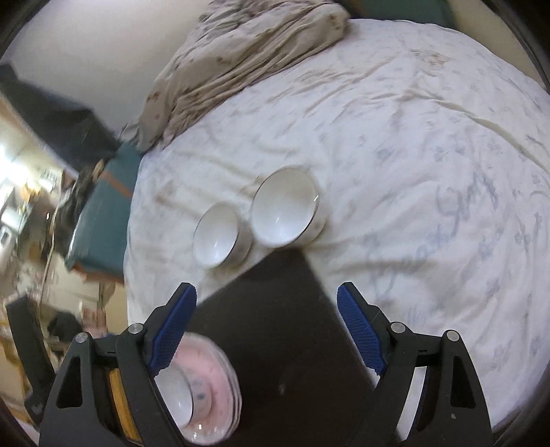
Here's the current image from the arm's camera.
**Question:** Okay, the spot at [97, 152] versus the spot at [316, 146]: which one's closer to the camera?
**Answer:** The spot at [316, 146]

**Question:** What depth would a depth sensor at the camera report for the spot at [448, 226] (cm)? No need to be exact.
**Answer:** 18 cm

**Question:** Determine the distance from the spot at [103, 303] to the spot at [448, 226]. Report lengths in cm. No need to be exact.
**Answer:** 285 cm

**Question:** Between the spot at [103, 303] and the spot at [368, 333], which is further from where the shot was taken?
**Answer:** The spot at [103, 303]

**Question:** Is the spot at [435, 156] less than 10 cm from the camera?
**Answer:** No

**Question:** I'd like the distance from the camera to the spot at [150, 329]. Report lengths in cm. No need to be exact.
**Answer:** 7 cm

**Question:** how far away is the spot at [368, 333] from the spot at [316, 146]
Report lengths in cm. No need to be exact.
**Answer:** 34 cm

